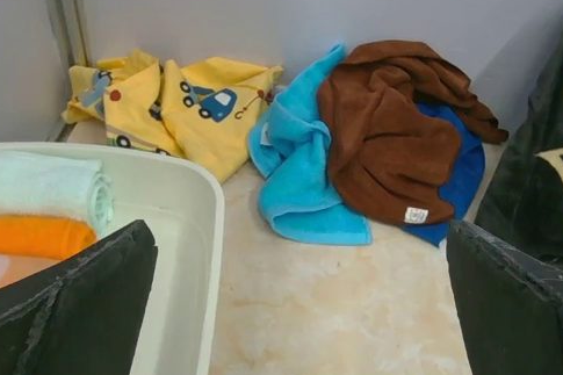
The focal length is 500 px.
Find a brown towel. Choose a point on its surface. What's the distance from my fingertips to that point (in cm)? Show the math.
Where the fingertips would meet: at (299, 233), depth: about 14.9 cm
Brown towel: at (395, 145), depth: about 58.6 cm
Ahead = object depth - fingertip depth = 58.6 - 14.9 = 43.7 cm
Right of the fingertips: about 11.2 cm
Down from the fingertips: about -4.6 cm
Distance = sqrt(ahead^2 + right^2 + down^2) = sqrt(43.7^2 + 11.2^2 + (-4.6)^2) = 45.3 cm
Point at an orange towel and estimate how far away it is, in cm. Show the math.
Location: (36, 237)
Edges: (6, 254), (9, 216)
Size in the image = sqrt((9 - 6)^2 + (254 - 216)^2) = 38 px
True size: about 3.5 cm
Distance = focal length * true size / size in the image = 500 * 3.5 / 38 = 46.1 cm
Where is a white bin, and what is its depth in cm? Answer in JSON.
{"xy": [166, 192], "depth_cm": 51.6}
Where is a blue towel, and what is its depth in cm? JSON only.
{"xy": [307, 214], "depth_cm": 55.9}
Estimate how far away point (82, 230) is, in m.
0.45
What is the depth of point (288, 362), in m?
0.45
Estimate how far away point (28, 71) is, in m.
0.60
